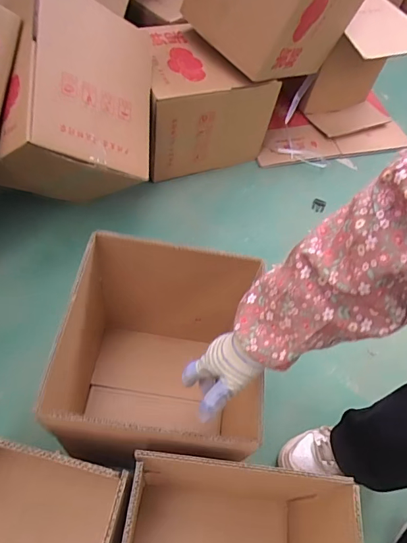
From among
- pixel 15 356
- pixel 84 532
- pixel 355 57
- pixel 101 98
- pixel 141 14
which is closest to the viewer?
pixel 84 532

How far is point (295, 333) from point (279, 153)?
1061mm

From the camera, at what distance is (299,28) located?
0.986m

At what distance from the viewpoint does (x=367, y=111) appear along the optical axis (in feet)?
4.960

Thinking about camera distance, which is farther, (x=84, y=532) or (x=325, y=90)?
(x=325, y=90)

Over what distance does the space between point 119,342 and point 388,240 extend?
2.386ft

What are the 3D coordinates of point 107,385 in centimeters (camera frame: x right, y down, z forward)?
(-20.3, 24.1, 86.0)

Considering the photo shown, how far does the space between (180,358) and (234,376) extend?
491 millimetres

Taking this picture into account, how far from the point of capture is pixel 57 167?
83.4cm

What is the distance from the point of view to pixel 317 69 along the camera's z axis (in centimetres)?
126.0

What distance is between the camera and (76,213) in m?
1.065

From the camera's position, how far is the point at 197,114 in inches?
41.33

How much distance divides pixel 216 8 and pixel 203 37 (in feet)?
0.312

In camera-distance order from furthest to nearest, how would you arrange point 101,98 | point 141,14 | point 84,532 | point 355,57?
point 355,57 → point 141,14 → point 101,98 → point 84,532

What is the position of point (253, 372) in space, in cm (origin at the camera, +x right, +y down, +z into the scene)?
(5.7, 11.4, 46.0)

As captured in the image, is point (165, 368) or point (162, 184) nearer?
point (165, 368)

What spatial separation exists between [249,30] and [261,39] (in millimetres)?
41

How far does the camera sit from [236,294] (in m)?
0.817

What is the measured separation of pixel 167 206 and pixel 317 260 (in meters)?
0.839

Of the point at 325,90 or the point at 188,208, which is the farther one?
the point at 325,90

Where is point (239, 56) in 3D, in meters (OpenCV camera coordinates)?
(0.097, -0.579, 1.100)

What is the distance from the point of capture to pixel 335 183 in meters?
1.340

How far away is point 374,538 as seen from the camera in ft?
2.568
